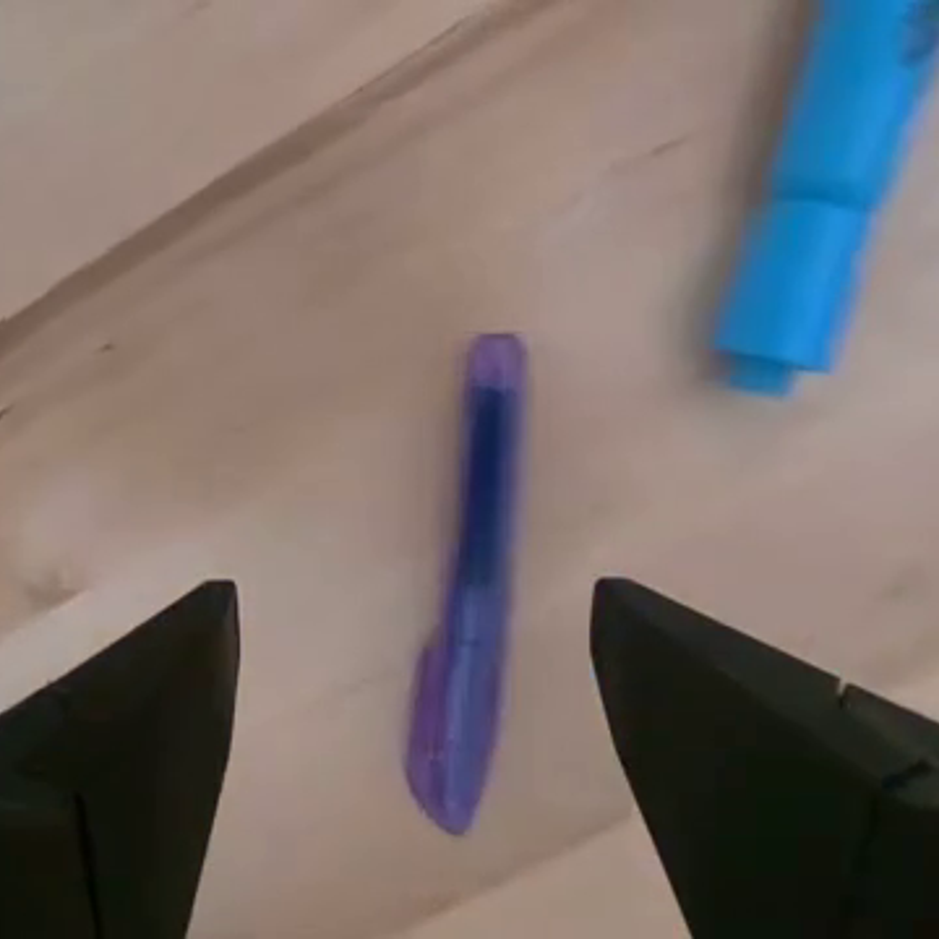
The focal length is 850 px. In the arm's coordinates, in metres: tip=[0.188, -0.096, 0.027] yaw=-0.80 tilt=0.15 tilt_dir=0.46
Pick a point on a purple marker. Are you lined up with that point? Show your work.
Purple marker: pixel (468, 580)
Spot straight below the gripper: (391, 533)
Offset right in the image ≈ 0.012 m
Offset up in the image ≈ -0.008 m
Image right, in the arm's axes = (cos(yaw), sin(yaw)) = (cos(-0.80), sin(-0.80)) = (0.697, -0.717)
Image up, in the arm's axes = (-sin(yaw), cos(yaw)) = (0.717, 0.697)
Move = offset right · image right + offset up · image up = 0.012 · (0.697, -0.717) + (-0.008) · (0.717, 0.697) = (0.003, -0.014) m
Target = tip + move = (0.188, -0.096) + (0.003, -0.014) = (0.191, -0.110) m
Distance to move = √(0.003² + (-0.014)²) = 0.014 m
Lined up (within 0.02 m)? 0.014 < 0.02, so yes
